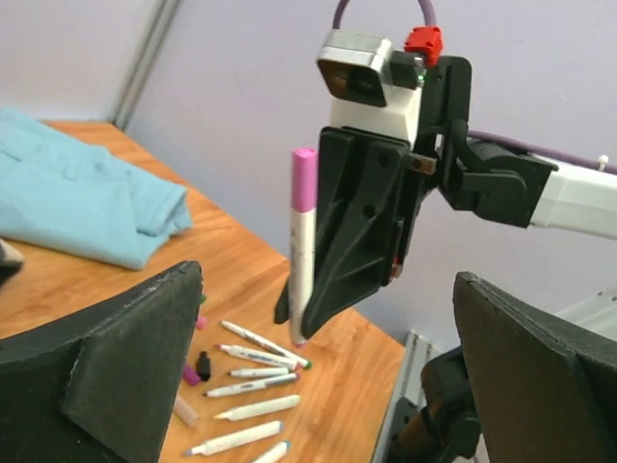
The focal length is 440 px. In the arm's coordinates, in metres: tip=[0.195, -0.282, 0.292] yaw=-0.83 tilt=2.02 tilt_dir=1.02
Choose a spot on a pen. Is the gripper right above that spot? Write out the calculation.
Pen: at (300, 253)
Going straight down, the gripper lands: below the picture
Error right in the picture ≈ -0.001 m
Error up in the picture ≈ 0.075 m
Picture right, in the arm's axes = (cos(yaw), sin(yaw)) = (cos(-0.83), sin(-0.83)) = (0.675, -0.738)
Picture up, in the arm's axes = (-sin(yaw), cos(yaw)) = (0.738, 0.675)
Move = error right * picture right + error up * picture up = -0.001 * (0.675, -0.738) + 0.075 * (0.738, 0.675) = (0.055, 0.051) m
Goal = tip + move = (0.195, -0.282) + (0.055, 0.051) = (0.250, -0.231) m
Length of the move = sqrt(0.055^2 + 0.051^2) = 0.075 m
Lined up (within 0.02 m)? 0.075 >= 0.02, so no
